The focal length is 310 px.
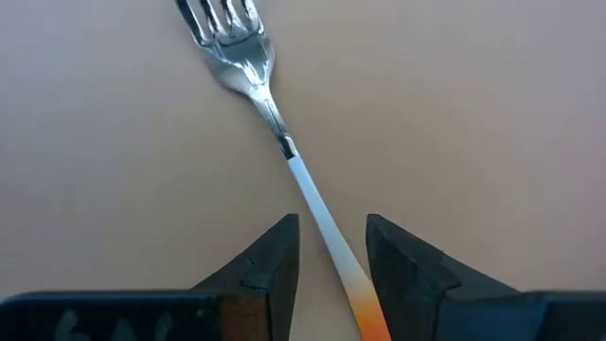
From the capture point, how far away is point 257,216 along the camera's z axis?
14.3 cm

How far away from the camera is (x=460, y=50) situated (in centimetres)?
15.3

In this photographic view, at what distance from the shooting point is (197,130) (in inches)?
5.46

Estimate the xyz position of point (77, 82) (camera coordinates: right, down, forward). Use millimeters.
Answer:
(-100, -39, 132)

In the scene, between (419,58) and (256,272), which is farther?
(419,58)

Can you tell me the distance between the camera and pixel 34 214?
0.431ft

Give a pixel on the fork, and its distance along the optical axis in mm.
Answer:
(248, 73), 134 mm

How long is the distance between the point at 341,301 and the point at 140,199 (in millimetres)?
105

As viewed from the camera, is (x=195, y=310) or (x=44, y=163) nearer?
(x=195, y=310)

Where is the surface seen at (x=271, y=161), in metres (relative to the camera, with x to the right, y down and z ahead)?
(-0.016, -0.005, 0.143)

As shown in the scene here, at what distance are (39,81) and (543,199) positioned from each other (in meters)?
0.247

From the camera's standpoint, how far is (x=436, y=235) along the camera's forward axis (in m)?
0.153

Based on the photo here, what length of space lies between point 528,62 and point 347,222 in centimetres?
12.6

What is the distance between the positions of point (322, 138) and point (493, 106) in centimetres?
9.1

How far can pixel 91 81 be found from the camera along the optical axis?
5.23 inches

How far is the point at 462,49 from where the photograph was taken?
0.153 m

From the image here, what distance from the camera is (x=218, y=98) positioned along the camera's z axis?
139mm

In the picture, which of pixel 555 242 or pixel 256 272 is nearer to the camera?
pixel 256 272
